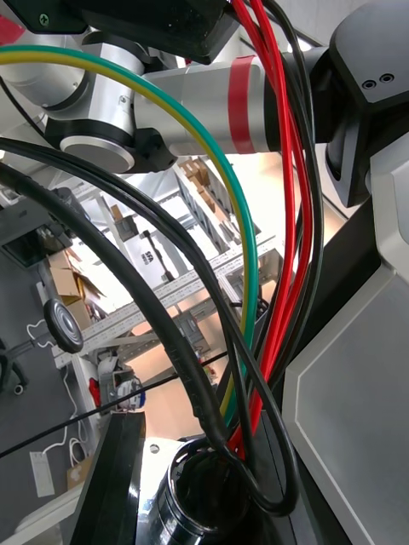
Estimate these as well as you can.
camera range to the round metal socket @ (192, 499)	8.4 cm
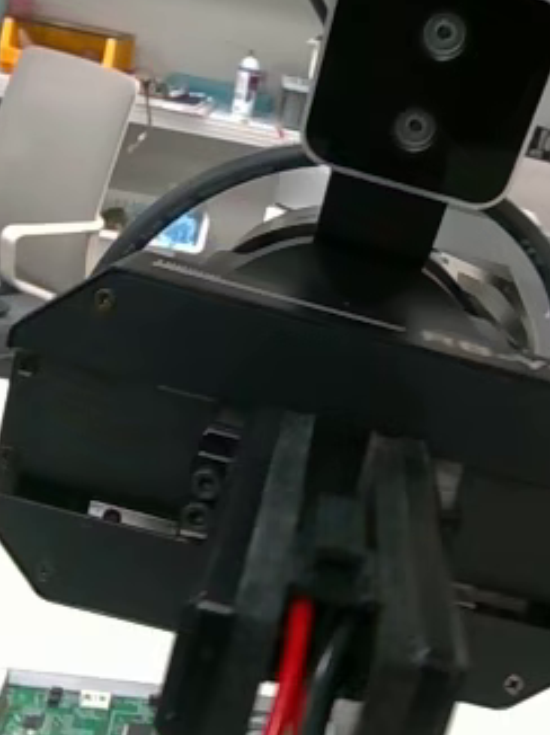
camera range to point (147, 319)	16.8 cm
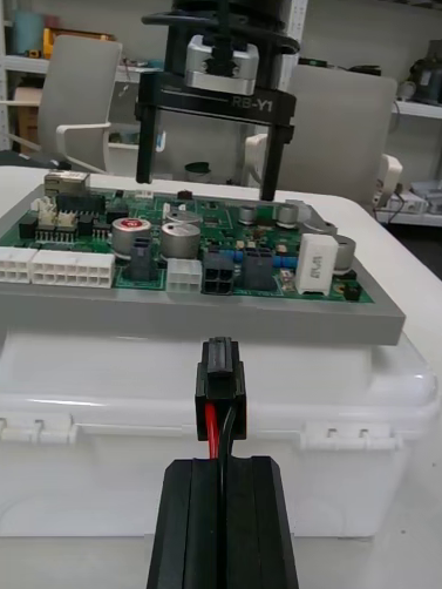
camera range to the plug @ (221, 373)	12.6 cm
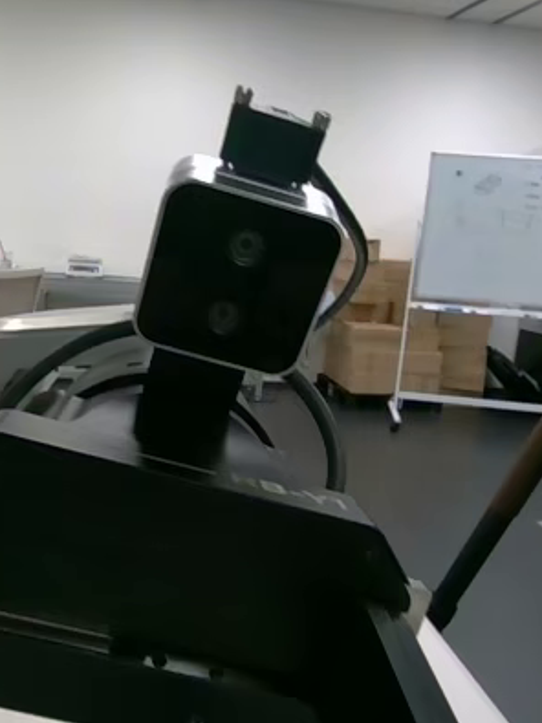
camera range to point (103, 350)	27.5 cm
